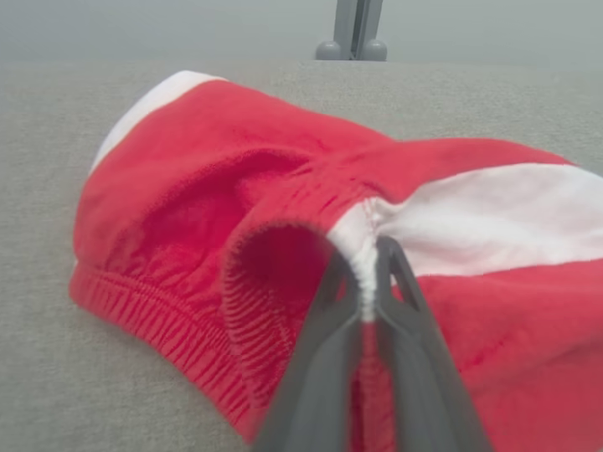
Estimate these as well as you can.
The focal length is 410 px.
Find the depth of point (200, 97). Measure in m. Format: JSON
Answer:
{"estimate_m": 0.168}
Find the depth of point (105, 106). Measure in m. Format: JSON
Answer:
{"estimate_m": 0.262}
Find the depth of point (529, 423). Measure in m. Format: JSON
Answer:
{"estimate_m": 0.108}
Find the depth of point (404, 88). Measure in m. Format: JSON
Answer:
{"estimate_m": 0.297}
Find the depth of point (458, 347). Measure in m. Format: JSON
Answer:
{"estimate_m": 0.103}
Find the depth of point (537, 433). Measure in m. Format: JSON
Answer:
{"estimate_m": 0.108}
